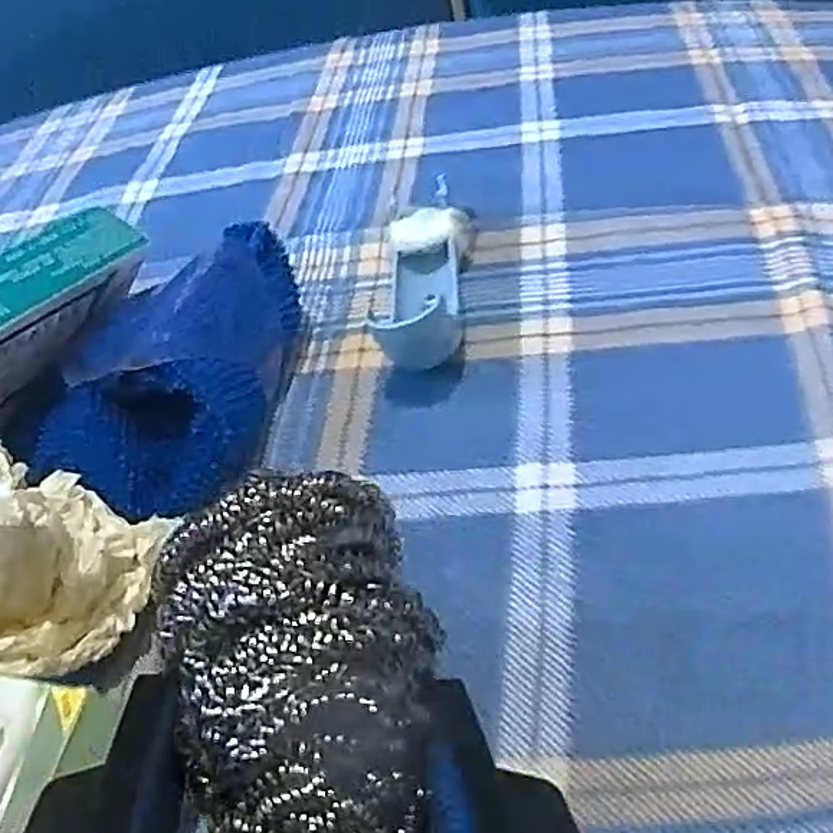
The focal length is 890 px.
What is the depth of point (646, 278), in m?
0.217
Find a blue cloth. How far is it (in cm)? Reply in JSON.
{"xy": [171, 379], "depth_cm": 19.9}
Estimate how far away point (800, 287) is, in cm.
19.9
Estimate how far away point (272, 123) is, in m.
0.334
